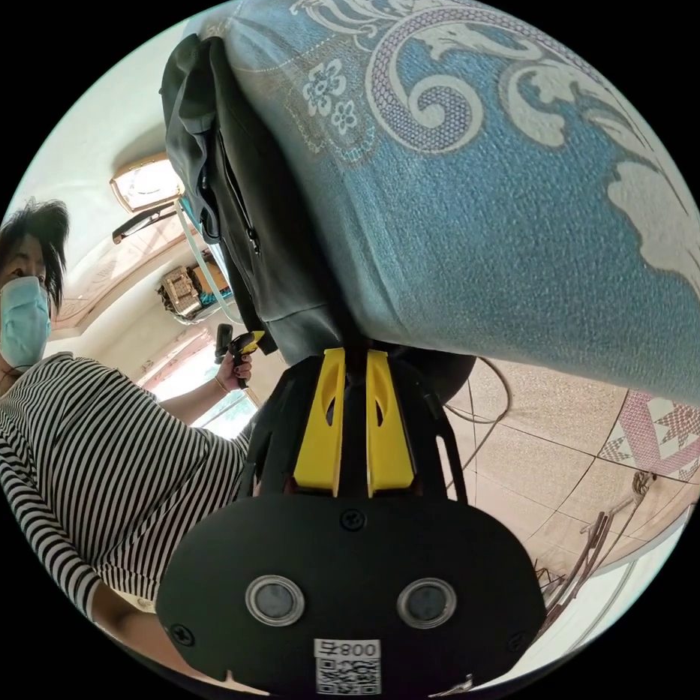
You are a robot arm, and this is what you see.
Query: Estimate the extra distance from the camera to the spot at pixel column 214, row 238 compared with the spot at pixel column 483, row 350.
Result: by 35.0 centimetres
Query: Give the depth of the spot at pixel column 213, row 268 relative to the camera.
Result: 189.6 centimetres from the camera.
Query: The spot at pixel column 507, row 403 and the spot at pixel column 279, row 414: which is further from the camera?
Result: The spot at pixel column 507, row 403, by depth.
Query: So how far away from us is the spot at pixel column 174, row 343 in this picture?
Result: 226.0 centimetres, roughly.
